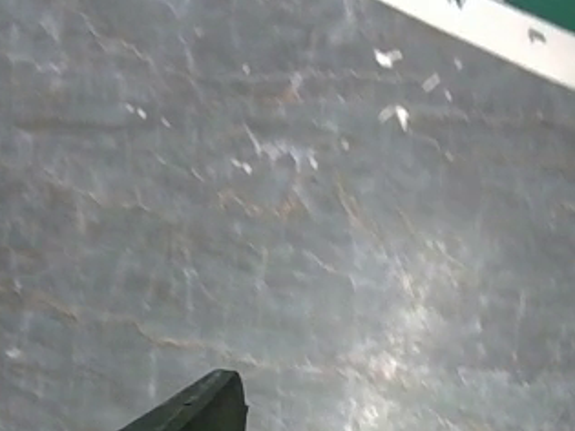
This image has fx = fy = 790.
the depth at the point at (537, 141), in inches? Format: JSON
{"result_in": 11.5}

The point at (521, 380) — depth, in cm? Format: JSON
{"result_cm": 28.6}

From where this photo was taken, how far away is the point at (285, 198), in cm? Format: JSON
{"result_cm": 34.0}

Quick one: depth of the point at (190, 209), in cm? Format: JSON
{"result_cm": 36.2}

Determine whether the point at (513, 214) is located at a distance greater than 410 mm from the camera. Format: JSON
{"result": false}

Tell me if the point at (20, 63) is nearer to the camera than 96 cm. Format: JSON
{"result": true}

